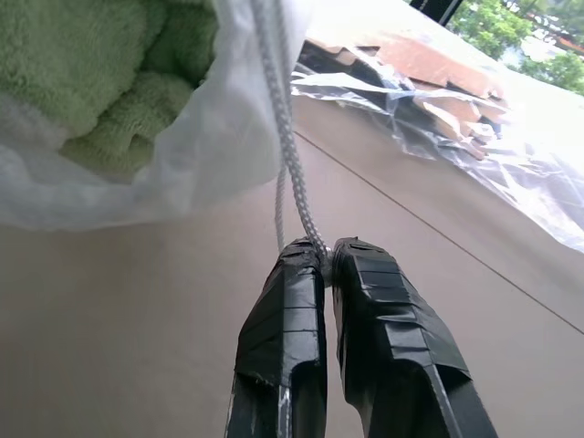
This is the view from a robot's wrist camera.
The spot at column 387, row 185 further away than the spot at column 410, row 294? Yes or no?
Yes.
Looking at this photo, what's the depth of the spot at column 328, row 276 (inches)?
3.5
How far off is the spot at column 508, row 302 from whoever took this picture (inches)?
12.0
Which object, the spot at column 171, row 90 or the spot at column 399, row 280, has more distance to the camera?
spot at column 171, row 90
